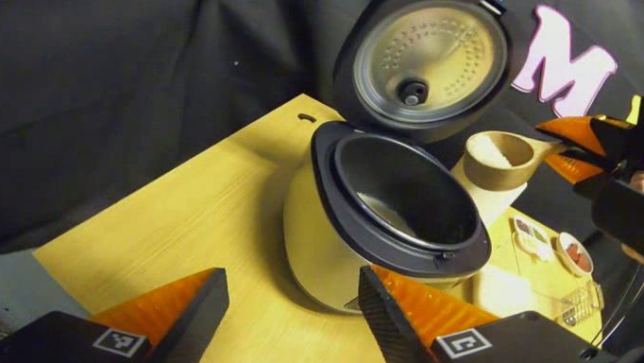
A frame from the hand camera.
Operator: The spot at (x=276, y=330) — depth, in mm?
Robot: Approximately 302 mm
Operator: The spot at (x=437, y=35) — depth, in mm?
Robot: Approximately 300 mm
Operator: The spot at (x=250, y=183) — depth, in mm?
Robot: Approximately 478 mm
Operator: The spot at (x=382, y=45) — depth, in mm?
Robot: Approximately 318 mm
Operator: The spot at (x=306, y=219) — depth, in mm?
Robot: Approximately 312 mm
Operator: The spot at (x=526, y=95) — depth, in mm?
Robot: Approximately 700 mm
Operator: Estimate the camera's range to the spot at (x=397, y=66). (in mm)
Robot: Approximately 347 mm
